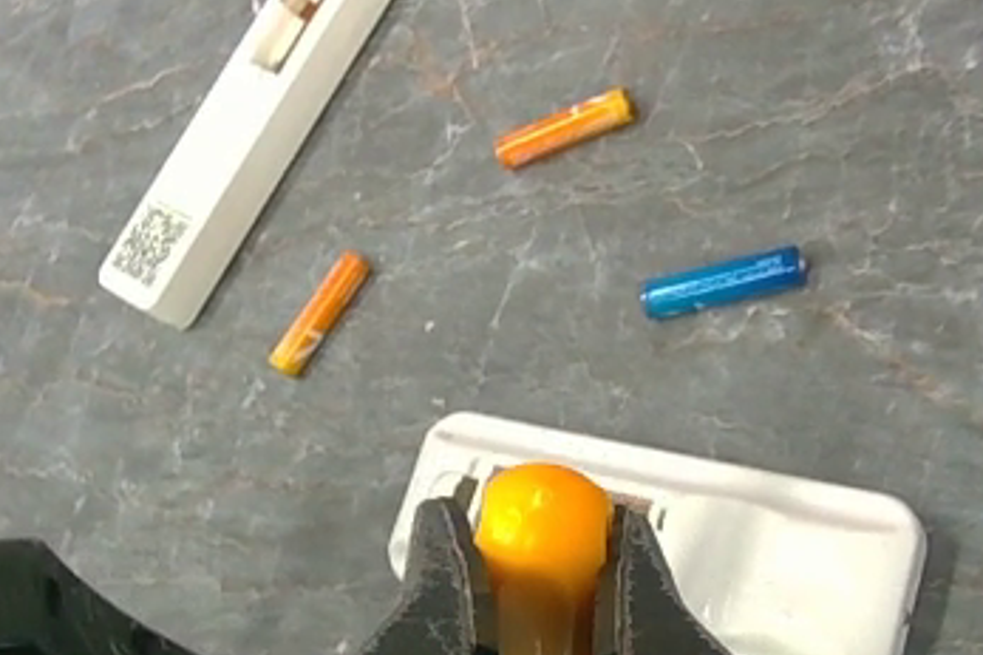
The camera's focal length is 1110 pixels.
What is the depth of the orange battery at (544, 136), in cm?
33.9
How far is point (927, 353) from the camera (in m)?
0.26
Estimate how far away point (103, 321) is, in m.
0.40
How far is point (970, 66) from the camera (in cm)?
28.3
